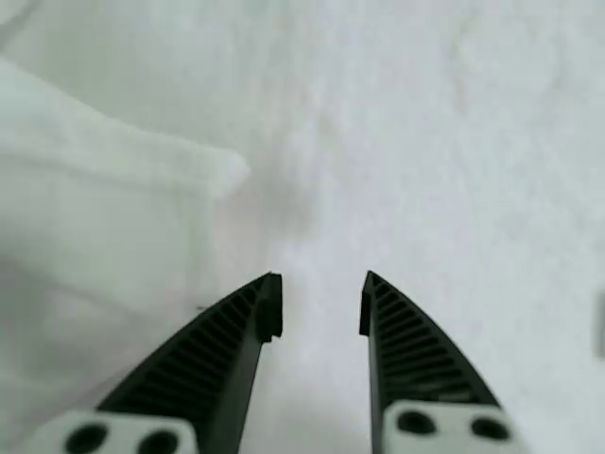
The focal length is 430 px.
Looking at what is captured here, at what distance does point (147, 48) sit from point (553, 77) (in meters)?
0.135

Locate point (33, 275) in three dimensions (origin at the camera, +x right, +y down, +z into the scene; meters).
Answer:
(-0.106, 0.019, 0.169)

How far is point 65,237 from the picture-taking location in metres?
0.164

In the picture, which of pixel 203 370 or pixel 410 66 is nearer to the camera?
pixel 203 370

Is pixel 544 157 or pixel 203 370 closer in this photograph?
pixel 203 370

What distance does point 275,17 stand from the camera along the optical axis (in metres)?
0.141

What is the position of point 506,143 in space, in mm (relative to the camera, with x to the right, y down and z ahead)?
(69, -28, 145)

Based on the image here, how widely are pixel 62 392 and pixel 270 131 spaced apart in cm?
13.9

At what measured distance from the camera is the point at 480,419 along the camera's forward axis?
0.076 m

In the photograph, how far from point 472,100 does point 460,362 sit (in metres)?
0.090

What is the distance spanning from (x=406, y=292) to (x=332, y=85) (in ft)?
0.258

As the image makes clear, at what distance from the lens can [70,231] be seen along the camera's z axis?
0.536ft

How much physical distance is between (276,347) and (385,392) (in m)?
0.089

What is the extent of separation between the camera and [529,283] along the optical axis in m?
0.154

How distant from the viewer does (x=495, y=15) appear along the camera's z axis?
0.444 feet

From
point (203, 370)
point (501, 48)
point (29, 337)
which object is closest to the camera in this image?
point (203, 370)

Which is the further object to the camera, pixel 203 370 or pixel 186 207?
pixel 186 207

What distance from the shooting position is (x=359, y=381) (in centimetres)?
16.7

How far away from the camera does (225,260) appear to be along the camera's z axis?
161mm

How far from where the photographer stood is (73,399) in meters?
0.180

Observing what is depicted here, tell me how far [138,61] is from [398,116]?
3.59 inches

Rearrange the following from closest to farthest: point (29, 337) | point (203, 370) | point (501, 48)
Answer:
point (203, 370)
point (501, 48)
point (29, 337)

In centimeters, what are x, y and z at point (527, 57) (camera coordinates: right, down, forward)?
(7.2, -5.5, 13.8)
